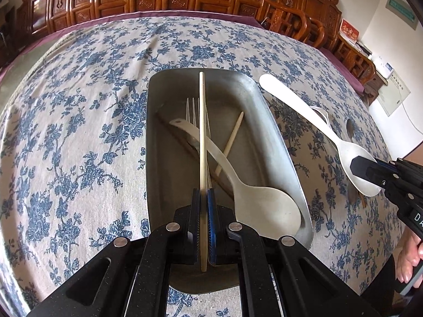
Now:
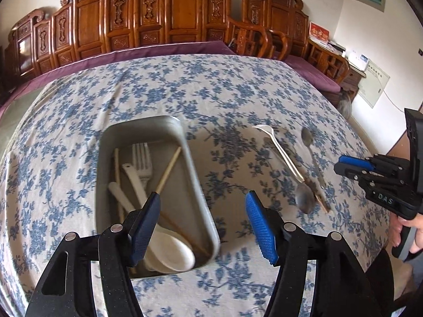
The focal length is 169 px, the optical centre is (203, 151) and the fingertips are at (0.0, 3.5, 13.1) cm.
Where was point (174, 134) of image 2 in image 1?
[238, 94]
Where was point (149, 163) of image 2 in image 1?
[208, 124]
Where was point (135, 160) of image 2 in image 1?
[189, 118]
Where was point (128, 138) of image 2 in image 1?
[180, 91]
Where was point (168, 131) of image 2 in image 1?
[232, 90]
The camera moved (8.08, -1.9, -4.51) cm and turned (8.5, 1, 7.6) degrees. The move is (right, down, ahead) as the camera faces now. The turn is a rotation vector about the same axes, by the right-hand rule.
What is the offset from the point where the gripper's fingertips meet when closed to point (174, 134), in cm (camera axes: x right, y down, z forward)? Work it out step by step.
Match in image 1: (238, 94)
Lens distortion: small
Corrected for the turn = (238, 94) rotated by (-8.5, -1, -7.6) degrees = (228, 117)
Disparity in x = 228 - 174 = 54 px
Pixels from centre = 228 - 203 = 25 px
Depth = (focal length * move right - pixels from centre * move ahead) / disparity = (169 * 8.08 - 25 * (-4.51)) / 54 = (1365.52 - (-112.75)) / 54 = 1478.27 / 54 = 27.4 cm
Right of the camera ≈ -4.9 cm
Down from the camera ≈ -2.9 cm
Offset = (right, down, depth) - fingertips = (-4.9, -2.9, 27.4) - (0.0, 3.5, 13.1) = (-4.9, -6.4, 14.3) cm
If I closed now, would that point be between the fingertips? no
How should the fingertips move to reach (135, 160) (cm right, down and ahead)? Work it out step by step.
Match in image 1: (189, 118)
Lens distortion: too large to triangulate
Depth by eye ≈ 23.8 cm
Right of the camera ≈ -10.2 cm
Down from the camera ≈ 1.3 cm
Offset = (right, down, depth) - fingertips = (-10.2, 1.3, 23.8) - (0.0, 3.5, 13.1) = (-10.2, -2.2, 10.7) cm
If I closed now, would that point be between the fingertips? no
